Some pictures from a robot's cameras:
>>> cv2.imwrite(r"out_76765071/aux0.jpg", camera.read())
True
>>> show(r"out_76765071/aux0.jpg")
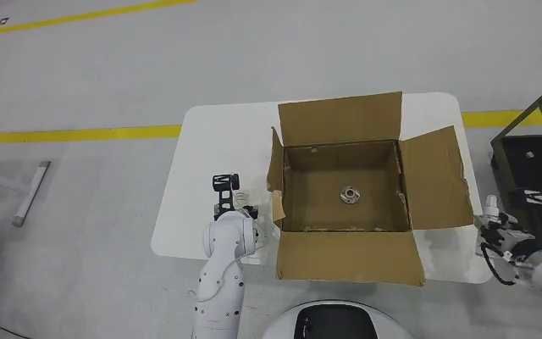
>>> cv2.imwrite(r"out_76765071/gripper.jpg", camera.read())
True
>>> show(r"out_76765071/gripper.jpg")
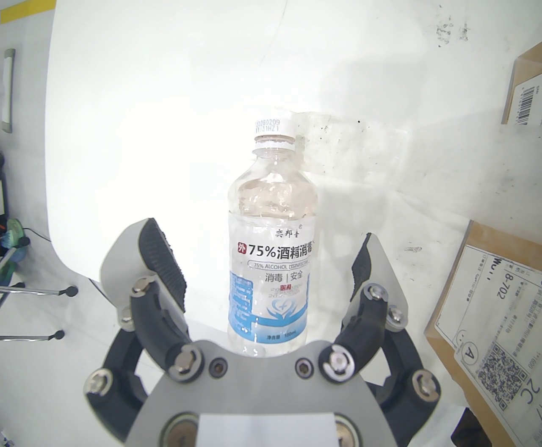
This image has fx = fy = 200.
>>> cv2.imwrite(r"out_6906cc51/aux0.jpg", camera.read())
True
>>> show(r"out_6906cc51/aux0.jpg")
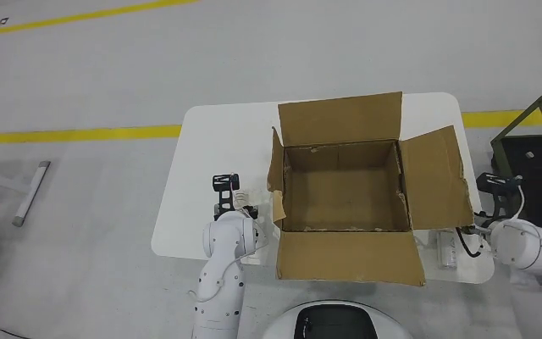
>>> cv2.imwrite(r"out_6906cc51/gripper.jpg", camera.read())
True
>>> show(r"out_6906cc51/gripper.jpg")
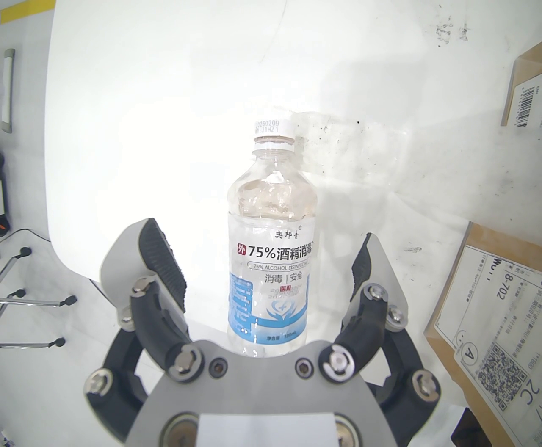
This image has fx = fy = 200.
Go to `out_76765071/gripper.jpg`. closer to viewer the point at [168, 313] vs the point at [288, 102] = point at [168, 313]
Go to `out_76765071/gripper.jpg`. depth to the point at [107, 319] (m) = 1.15
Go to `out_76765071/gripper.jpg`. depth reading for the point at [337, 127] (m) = 0.16
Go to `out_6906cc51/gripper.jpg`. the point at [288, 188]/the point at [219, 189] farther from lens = point at [219, 189]
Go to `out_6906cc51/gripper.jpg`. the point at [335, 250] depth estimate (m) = 0.18
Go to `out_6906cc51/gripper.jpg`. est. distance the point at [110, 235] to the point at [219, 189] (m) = 0.16
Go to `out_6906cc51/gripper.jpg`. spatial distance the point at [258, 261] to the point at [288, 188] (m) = 0.05
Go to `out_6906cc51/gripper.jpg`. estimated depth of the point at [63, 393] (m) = 1.51
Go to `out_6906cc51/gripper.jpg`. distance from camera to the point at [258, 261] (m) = 0.13
